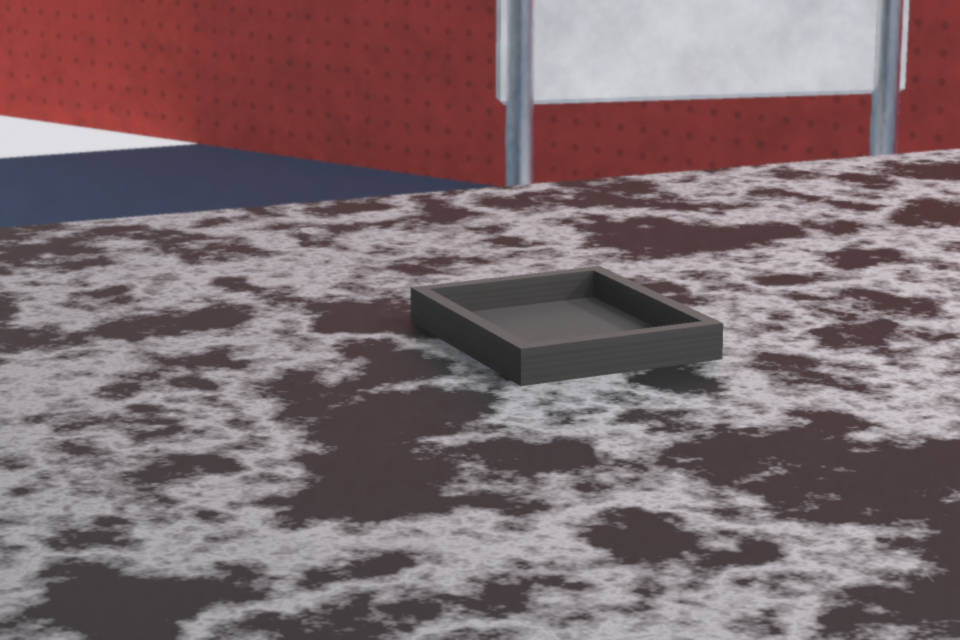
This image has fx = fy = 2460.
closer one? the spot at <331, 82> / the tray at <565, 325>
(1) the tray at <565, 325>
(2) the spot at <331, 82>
(1)
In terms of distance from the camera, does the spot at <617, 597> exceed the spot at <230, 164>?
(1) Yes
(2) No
(2)
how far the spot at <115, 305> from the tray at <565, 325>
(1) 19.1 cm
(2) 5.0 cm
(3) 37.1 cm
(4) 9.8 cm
(1)
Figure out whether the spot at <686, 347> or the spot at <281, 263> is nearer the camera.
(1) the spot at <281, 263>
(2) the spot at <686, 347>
(2)
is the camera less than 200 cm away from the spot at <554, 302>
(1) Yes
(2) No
(1)
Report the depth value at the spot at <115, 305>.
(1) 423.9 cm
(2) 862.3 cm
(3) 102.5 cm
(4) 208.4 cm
(3)
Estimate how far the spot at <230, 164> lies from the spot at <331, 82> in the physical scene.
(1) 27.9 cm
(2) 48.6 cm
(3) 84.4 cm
(1)
